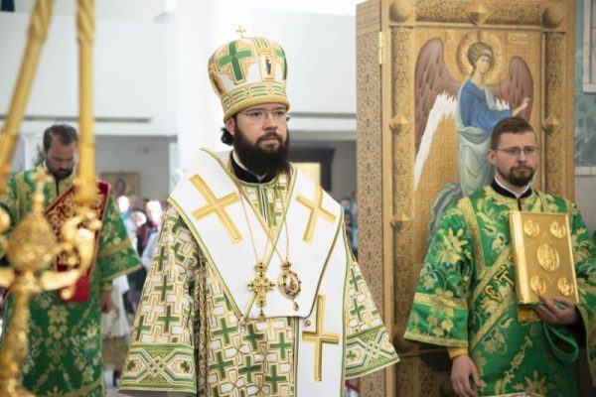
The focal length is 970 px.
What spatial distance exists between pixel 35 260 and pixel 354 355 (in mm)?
1781

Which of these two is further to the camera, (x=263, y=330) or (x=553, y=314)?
(x=553, y=314)

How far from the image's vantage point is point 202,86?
11.0 m

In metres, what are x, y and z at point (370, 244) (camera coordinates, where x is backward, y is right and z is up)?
(-4.56, 0.34, -0.22)

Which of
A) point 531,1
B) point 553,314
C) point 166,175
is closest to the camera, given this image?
point 553,314

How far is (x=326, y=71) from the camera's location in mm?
13992

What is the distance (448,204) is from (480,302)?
0.61 meters

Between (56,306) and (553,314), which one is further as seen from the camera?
(56,306)

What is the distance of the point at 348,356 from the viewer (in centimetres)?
317

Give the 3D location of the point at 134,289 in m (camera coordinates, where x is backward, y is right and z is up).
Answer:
(-9.39, -1.59, -0.88)

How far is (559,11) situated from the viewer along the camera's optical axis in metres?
4.73

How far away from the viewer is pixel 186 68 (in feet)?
38.5

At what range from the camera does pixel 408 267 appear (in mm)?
4477

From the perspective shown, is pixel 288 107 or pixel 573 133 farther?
pixel 573 133

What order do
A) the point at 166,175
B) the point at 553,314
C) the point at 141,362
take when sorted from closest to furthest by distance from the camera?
1. the point at 141,362
2. the point at 553,314
3. the point at 166,175

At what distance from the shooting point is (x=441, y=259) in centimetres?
410

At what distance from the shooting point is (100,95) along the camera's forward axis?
50.1ft

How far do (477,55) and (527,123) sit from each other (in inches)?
20.3

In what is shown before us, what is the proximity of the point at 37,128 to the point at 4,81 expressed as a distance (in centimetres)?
108

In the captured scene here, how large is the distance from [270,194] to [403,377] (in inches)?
66.3

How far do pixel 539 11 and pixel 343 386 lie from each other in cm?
247

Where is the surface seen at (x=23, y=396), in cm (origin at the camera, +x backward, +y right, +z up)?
(-160, -45, -33)

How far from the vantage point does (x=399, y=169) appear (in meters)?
4.47
